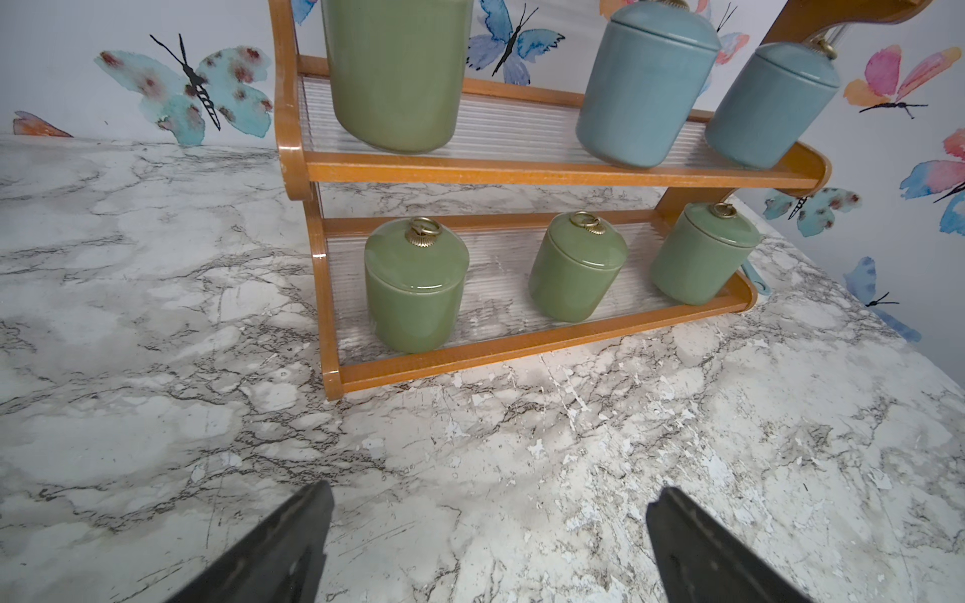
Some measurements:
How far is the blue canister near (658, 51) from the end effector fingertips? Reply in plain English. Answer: Measured at the fingertips, my distance to the blue canister near (658, 51) is 24.4 centimetres.
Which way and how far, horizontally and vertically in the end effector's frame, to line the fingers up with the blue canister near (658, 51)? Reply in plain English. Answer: The in-plane displacement from the gripper axis to the blue canister near (658, 51) amounts to 10.3 centimetres to the right and 12.5 centimetres up.
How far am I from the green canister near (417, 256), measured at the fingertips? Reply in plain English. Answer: Distance from the fingertips to the green canister near (417, 256): 16.2 centimetres.
